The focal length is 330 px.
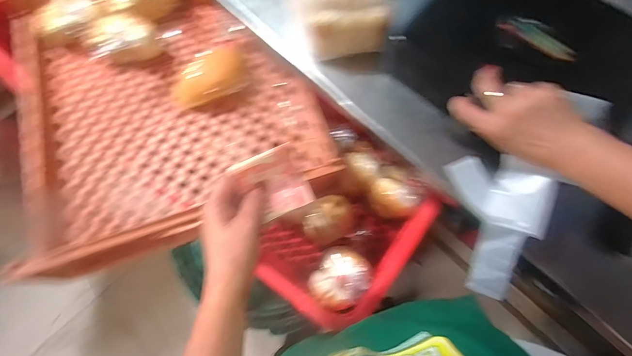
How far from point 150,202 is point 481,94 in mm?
532

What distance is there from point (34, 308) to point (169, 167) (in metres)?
1.241

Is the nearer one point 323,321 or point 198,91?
point 323,321

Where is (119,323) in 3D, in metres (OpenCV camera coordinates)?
(-0.695, 0.516, 1.173)

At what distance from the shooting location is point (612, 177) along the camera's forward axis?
1.040 feet

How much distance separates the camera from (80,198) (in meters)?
0.572

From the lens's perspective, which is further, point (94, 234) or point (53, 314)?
point (53, 314)

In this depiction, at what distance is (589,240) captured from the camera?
437mm

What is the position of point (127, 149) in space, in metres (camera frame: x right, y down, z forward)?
(-0.346, -0.052, 0.606)

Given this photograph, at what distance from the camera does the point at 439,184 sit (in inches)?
18.40

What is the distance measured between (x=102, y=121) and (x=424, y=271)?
1.060m

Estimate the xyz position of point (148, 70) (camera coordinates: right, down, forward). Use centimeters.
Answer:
(-33.3, -21.3, 65.6)

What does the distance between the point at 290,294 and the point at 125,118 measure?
0.446 m

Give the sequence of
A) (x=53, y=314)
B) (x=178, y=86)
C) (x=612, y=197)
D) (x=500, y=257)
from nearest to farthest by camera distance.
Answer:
(x=612, y=197), (x=500, y=257), (x=178, y=86), (x=53, y=314)

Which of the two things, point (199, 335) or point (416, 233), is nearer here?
point (199, 335)

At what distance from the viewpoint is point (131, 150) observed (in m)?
0.605

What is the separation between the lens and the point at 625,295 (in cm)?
42.0

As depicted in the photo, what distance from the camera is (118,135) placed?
2.018 ft

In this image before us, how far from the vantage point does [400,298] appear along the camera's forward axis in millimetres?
1232

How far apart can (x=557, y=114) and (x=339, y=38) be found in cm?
28.5

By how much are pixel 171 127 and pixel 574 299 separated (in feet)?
2.209

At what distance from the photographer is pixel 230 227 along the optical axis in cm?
31.8

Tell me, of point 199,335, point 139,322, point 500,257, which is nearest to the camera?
point 199,335
